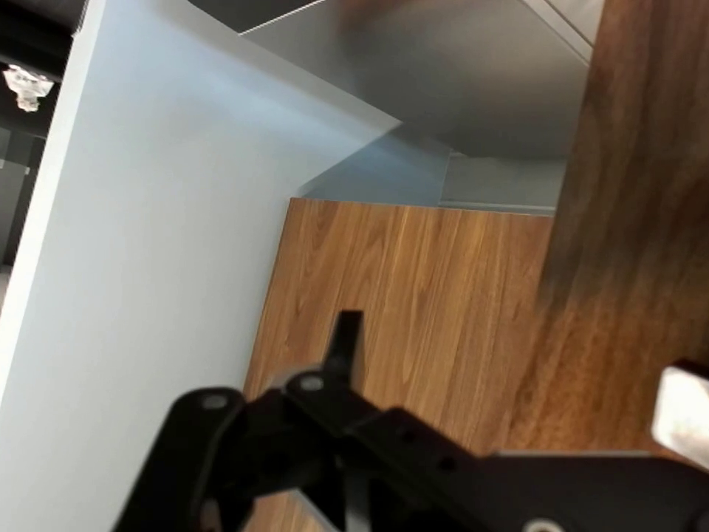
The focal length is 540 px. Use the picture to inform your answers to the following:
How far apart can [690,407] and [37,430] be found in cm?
80.4

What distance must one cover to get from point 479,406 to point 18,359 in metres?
0.57

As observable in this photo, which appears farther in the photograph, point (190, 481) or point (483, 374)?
point (483, 374)

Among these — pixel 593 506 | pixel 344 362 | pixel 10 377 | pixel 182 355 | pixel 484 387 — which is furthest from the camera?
pixel 182 355

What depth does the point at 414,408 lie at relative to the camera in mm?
588

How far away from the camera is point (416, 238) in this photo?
639 mm

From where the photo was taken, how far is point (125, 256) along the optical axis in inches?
30.24

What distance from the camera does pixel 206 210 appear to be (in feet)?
2.69

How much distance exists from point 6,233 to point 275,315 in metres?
5.86

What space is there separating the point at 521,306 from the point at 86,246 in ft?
1.84

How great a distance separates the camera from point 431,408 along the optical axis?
0.57 meters

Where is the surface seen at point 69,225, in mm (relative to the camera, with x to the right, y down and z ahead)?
(-360, -51, 728)

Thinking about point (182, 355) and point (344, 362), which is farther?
point (182, 355)

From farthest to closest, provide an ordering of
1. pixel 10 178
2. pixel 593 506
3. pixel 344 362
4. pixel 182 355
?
pixel 10 178, pixel 182 355, pixel 344 362, pixel 593 506

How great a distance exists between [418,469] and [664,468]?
4.3 centimetres

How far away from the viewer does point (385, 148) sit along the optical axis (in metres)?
1.01

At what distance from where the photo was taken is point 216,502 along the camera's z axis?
0.09 metres

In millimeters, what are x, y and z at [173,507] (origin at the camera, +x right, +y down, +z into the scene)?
(-27, 36, 84)

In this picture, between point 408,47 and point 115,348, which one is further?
point 115,348

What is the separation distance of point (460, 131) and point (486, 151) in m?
0.11

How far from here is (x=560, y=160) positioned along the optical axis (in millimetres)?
891

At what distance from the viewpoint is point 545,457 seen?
93 millimetres

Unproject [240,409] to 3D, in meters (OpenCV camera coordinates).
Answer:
(-0.022, 0.028, 0.108)
